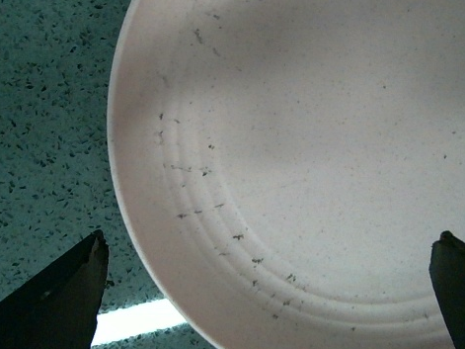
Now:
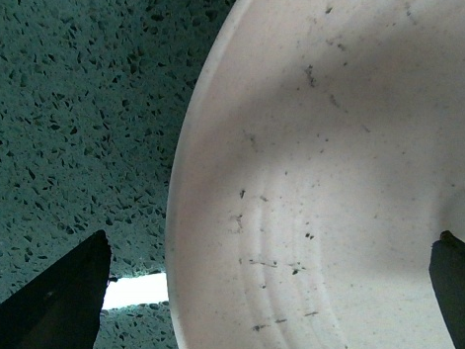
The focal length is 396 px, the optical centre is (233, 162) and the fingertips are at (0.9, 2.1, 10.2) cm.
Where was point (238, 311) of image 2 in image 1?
[165, 202]
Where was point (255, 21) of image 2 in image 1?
out of view
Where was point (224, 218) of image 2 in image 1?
[150, 133]
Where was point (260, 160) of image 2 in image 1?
[171, 93]
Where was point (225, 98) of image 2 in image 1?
[140, 46]
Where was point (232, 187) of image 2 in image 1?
[153, 111]
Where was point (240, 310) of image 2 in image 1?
[166, 201]
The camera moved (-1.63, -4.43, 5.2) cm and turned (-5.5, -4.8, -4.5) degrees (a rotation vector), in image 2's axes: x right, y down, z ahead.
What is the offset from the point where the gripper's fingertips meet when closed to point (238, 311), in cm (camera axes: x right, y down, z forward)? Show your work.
Match in image 1: (165, 202)
Lens distortion: small
Corrected for the turn = (165, 202) rotated by (5.5, 4.8, 4.5) degrees = (198, 160)
Disparity in y = 160 - 311 = -151 px
Pixels from centre = 160 - 162 = -2 px
Depth = (focal length * move down - pixels from centre * move ahead) / disparity = (396 * (-4.43) - (-2) * 5.2) / (-151) = (-1754.28 - (-10.4)) / (-151) = -1743.88 / (-151) = 11.5 cm
Right of the camera = (x - centre x) * depth / focal length = (238 - 233) * 11.5 / 396 = 0.1 cm
Down from the camera = (y - centre y) * depth / focal length = (311 - 162) * 11.5 / 396 = 4.3 cm
From the fingertips = (right, down, depth) - fingertips = (0.1, 4.3, 11.5) - (0.9, 2.1, 10.2) = (-0.8, 2.2, 1.3) cm
Would the fingertips close on that exact spot? no
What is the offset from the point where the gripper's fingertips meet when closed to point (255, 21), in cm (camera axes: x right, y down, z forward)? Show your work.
Match in image 1: out of view, so can't triangulate
Depth ~ 8.2 cm
Right of the camera = (x - centre x) * depth / focal length = (255 - 233) * 8.2 / 396 = 0.5 cm
Down from the camera = (y - centre y) * depth / focal length = (21 - 162) * 8.2 / 396 = -2.9 cm
From the fingertips = (right, down, depth) - fingertips = (0.5, -2.9, 8.2) - (0.9, 2.1, 10.2) = (-0.4, -5.0, -2.0) cm
Would the fingertips close on that exact spot? no
